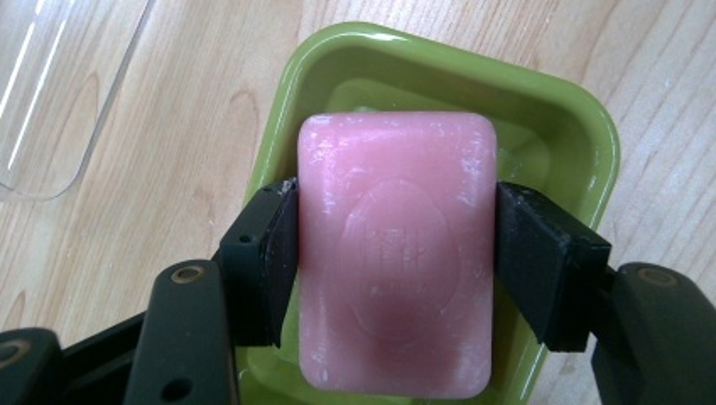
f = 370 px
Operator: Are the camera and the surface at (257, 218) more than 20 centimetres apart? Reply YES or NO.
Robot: NO
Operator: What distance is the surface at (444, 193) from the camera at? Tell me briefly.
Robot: 7.9 centimetres, roughly.
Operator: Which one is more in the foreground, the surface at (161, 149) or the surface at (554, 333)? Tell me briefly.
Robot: Looks like the surface at (554, 333).
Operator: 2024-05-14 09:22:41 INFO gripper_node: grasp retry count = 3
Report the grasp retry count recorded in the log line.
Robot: 3 retries
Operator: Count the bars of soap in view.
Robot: There is one bar of soap.
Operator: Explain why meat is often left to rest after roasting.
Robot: Resting lets the juices settle back through the meat, so less is lost when it is carved.
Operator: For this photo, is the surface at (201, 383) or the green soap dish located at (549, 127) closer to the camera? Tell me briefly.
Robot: The surface at (201, 383), I think.
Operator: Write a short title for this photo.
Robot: Gripper Holding Pink Soap
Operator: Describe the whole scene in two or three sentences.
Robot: A black two-fingered gripper holds a pink bar of soap over a green tray. The tray sits on a light wood-grain surface. Part of a clear, transparent object is visible in the upper left corner.
